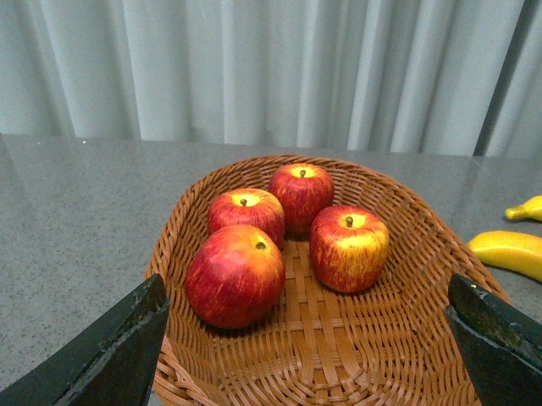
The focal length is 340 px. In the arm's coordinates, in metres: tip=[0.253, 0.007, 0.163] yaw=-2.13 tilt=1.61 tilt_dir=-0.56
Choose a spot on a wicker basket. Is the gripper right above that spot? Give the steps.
Wicker basket: at (406, 253)
Where the gripper would land: below the image
Gap right in the image ~ 0.123 m
Gap up in the image ~ 0.181 m
Image right, in the arm's axes = (cos(yaw), sin(yaw)) = (cos(-2.13), sin(-2.13)) = (-0.531, -0.848)
Image up, in the arm's axes = (-sin(yaw), cos(yaw)) = (0.848, -0.531)
Move = gap right * image right + gap up * image up = 0.123 * (-0.531, -0.848) + 0.181 * (0.848, -0.531) = (0.088, -0.200) m
Target = tip + move = (0.253, 0.007) + (0.088, -0.200) = (0.341, -0.193) m
Distance to move = sqrt(0.088**2 + (-0.200)**2) = 0.219 m
Lined up (within 0.02 m)? 0.219 >= 0.02, so no
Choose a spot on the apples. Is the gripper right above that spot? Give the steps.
Apples: at (236, 274)
Where the gripper would land: below the image
Gap right in the image ~ -0.029 m
Gap up in the image ~ 0.096 m
Image right, in the arm's axes = (cos(yaw), sin(yaw)) = (cos(-2.13), sin(-2.13)) = (-0.531, -0.848)
Image up, in the arm's axes = (-sin(yaw), cos(yaw)) = (0.848, -0.531)
Move = gap right * image right + gap up * image up = -0.029 * (-0.531, -0.848) + 0.096 * (0.848, -0.531) = (0.097, -0.026) m
Target = tip + move = (0.253, 0.007) + (0.097, -0.026) = (0.350, -0.019) m
Distance to move = sqrt(0.097**2 + (-0.026)**2) = 0.100 m
Lined up (within 0.02 m)? 0.100 >= 0.02, so no
